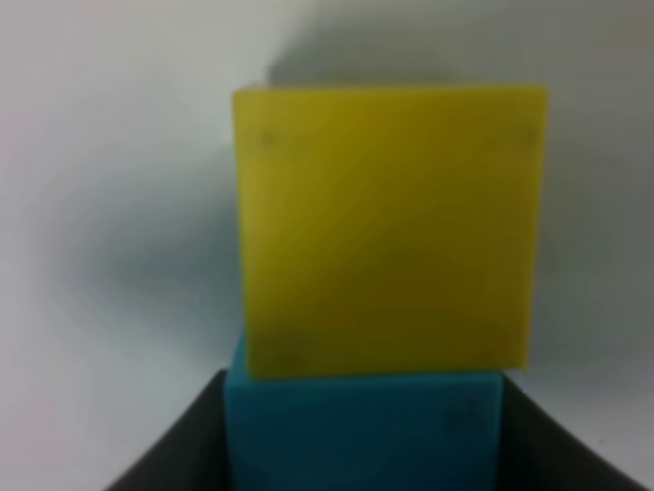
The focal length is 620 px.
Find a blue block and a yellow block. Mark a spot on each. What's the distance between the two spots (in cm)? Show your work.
Blue block: pixel (395, 432), depth: about 10.3 cm
Yellow block: pixel (389, 199), depth: about 9.5 cm
Difference in the image plane: about 3.8 cm
Depth difference = 10.3 - 9.5 = 0.8 cm
Total distance = sqrt(difference in the image plane^2 + depth difference^2) = sqrt(3.8^2 + 0.8^2) = 3.9 cm
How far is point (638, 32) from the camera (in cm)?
11.6
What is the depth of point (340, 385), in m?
0.101
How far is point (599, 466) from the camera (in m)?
0.095
